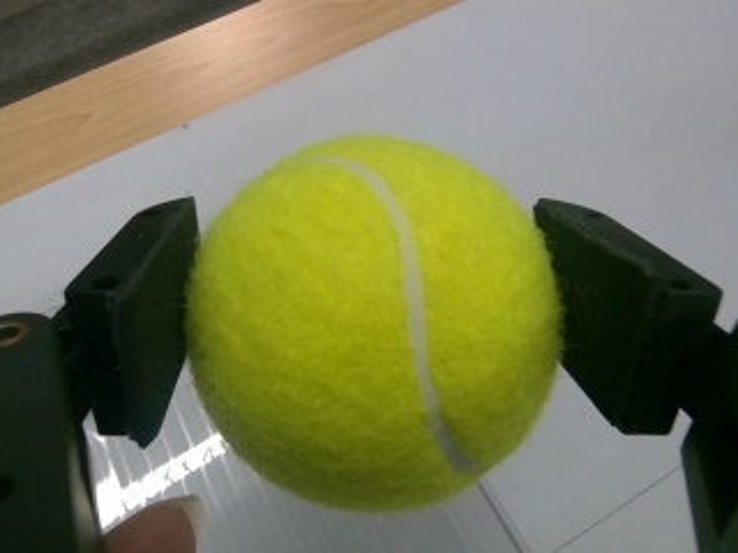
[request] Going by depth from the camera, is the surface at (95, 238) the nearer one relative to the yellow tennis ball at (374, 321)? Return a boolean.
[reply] False
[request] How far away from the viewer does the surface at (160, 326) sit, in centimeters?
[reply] 8.5 cm
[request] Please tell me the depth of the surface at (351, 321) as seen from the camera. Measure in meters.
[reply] 0.077 m
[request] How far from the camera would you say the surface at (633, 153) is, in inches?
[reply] 12.1 in
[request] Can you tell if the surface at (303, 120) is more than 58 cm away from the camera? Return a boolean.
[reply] False
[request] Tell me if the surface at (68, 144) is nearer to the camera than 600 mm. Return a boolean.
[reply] True
